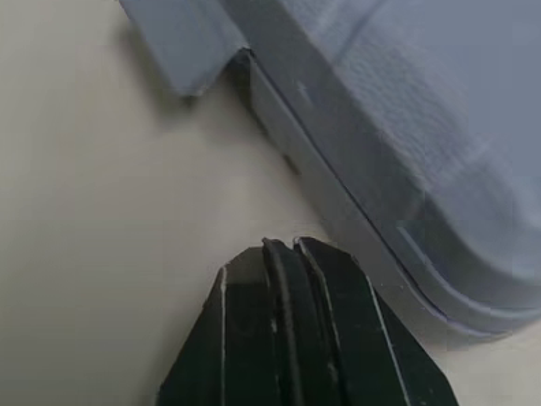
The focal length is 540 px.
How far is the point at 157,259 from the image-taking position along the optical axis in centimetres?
11.5

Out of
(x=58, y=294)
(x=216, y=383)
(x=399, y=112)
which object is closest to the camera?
(x=216, y=383)

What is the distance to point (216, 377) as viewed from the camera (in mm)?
62

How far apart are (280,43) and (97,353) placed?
72mm

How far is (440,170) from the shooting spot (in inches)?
3.17

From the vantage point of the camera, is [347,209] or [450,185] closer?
[450,185]

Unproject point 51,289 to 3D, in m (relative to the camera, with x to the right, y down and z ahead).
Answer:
(-0.047, 0.018, 0.114)

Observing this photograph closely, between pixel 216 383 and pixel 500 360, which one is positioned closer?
pixel 216 383

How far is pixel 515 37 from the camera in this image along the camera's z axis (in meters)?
0.091

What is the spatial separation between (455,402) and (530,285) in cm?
2.5

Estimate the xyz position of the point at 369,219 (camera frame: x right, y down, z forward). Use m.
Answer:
(0.017, 0.003, 0.094)

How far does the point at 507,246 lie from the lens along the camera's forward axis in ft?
0.251

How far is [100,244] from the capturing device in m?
0.117

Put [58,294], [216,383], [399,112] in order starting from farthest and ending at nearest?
[58,294]
[399,112]
[216,383]

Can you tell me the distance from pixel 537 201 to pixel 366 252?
0.031 m

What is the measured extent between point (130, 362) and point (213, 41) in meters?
0.070

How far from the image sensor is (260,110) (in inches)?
4.96

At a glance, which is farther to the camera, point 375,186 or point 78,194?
point 78,194

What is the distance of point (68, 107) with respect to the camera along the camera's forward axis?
0.436 feet

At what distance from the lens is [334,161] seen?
10.1cm

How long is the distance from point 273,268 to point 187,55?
63 mm

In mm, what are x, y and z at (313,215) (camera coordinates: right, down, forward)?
(10, 3, 120)
